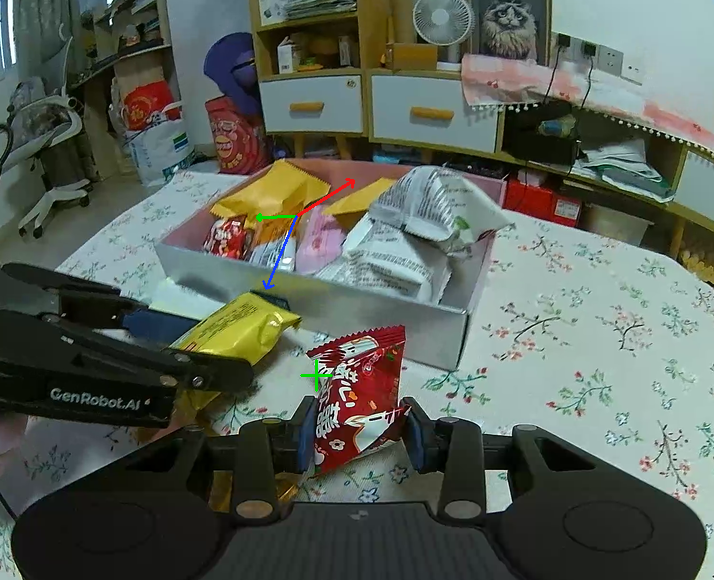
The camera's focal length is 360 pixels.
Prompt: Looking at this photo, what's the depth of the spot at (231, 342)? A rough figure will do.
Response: 0.18 meters

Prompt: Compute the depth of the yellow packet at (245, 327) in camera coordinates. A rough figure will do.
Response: 0.18 meters

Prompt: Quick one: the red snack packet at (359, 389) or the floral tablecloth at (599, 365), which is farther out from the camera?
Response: the floral tablecloth

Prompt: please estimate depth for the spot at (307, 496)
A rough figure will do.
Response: 0.15 meters

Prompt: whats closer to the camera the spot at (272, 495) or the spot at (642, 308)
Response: the spot at (272, 495)

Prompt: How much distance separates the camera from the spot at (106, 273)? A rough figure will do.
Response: 0.33 meters

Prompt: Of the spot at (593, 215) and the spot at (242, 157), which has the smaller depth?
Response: the spot at (593, 215)

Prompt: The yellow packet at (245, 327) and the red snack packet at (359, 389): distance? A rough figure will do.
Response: 0.09 meters

